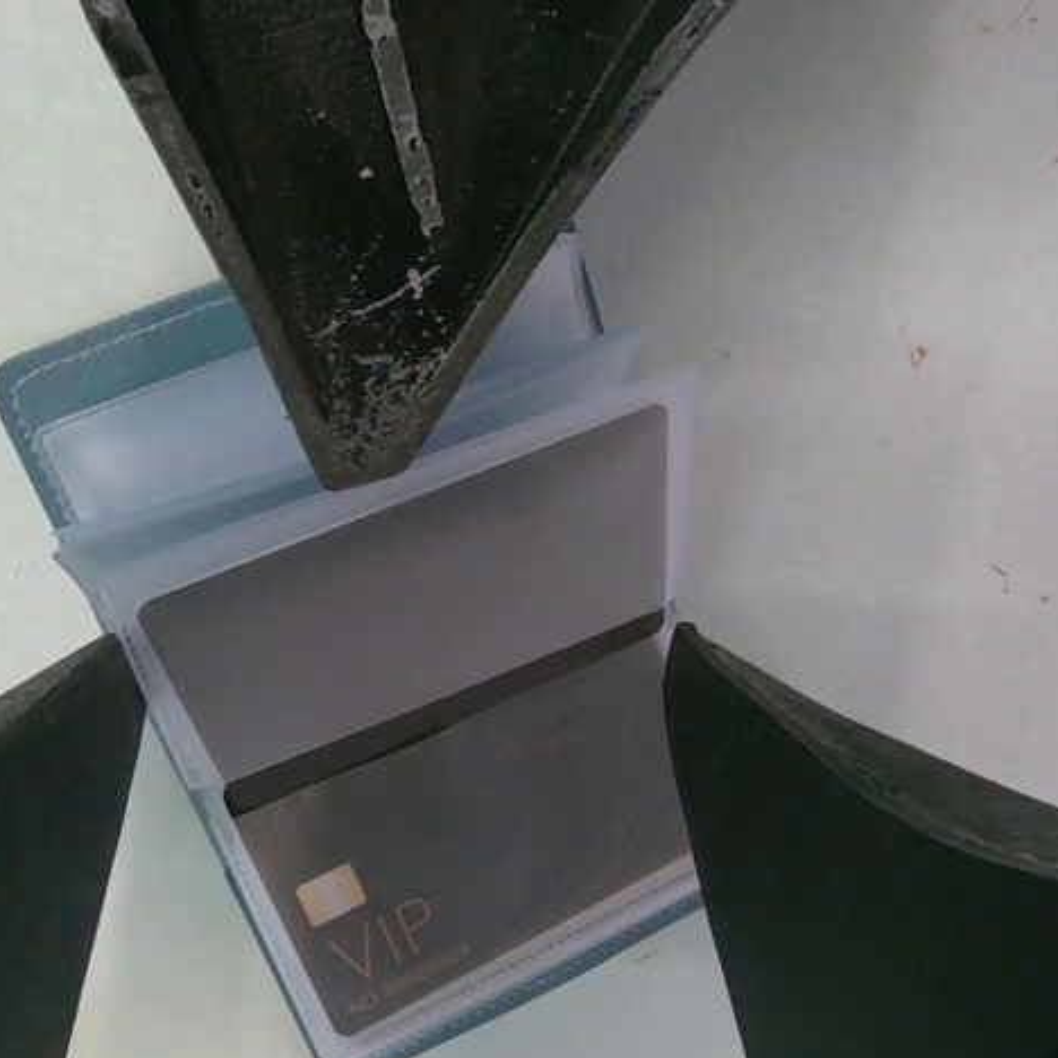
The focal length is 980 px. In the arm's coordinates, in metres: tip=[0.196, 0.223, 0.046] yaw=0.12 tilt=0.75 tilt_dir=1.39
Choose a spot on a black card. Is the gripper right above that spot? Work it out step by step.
Black card: pixel (480, 835)
Going straight down, the gripper lands at: (377, 626)
Offset right in the picture ~ 0.020 m
Offset up in the picture ~ -0.043 m
Picture right, in the arm's axes = (cos(yaw), sin(yaw)) = (cos(0.12), sin(0.12)) = (0.993, 0.120)
Picture up, in the arm's axes = (-sin(yaw), cos(yaw)) = (-0.120, 0.993)
Move = offset right * picture right + offset up * picture up = 0.020 * (0.993, 0.120) + (-0.043) * (-0.120, 0.993) = (0.025, -0.040) m
Target = tip + move = (0.196, 0.223) + (0.025, -0.040) = (0.221, 0.183) m
Distance to move = sqrt(0.025**2 + (-0.040)**2) = 0.047 m
Lined up (within 0.02 m)? 0.047 >= 0.02, so no
